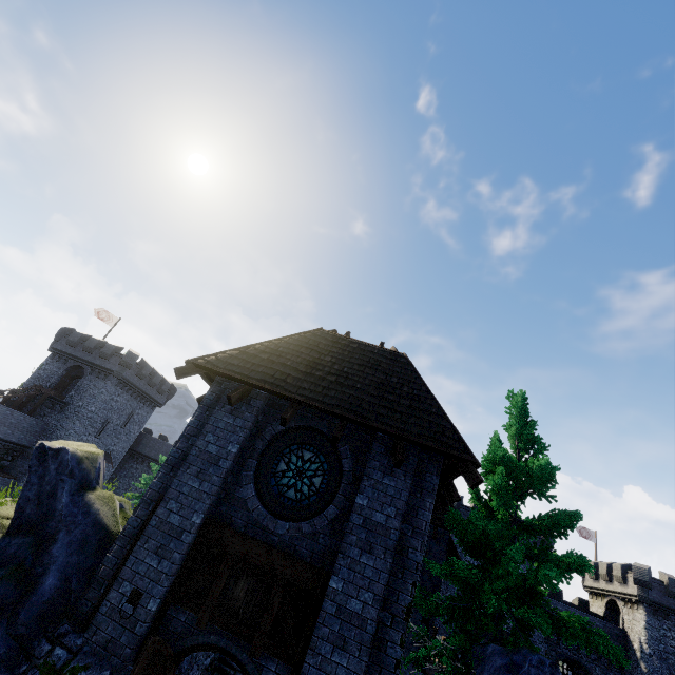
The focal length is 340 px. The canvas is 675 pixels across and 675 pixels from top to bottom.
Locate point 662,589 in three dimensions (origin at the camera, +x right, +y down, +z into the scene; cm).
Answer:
(3398, 2627, 3525)

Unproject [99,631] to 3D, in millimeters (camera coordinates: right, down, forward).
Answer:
(-4258, 5259, 6043)

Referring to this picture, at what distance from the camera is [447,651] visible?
23.5ft

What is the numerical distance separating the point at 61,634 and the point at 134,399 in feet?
138

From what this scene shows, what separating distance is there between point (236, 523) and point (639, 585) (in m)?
49.7

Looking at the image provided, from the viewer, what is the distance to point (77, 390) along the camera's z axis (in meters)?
38.1

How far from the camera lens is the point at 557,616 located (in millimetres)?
7949

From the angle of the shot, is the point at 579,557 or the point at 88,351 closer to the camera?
the point at 579,557

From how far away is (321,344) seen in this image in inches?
411

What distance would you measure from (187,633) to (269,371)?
208 inches

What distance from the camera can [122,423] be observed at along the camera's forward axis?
138ft

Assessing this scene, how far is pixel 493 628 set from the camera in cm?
787

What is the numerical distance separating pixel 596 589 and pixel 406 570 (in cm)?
5353

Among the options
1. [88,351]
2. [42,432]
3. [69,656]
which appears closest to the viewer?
[69,656]

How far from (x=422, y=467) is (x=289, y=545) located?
3.21 metres

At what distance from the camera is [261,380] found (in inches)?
328

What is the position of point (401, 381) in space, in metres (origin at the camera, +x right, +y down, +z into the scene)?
(1.75, 1.20, 9.27)

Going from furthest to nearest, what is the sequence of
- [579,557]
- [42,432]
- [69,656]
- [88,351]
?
[88,351] → [42,432] → [579,557] → [69,656]

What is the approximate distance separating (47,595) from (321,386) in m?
6.41

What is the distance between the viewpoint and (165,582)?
6379mm

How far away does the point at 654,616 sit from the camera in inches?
1358

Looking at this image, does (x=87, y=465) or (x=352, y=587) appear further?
(x=87, y=465)
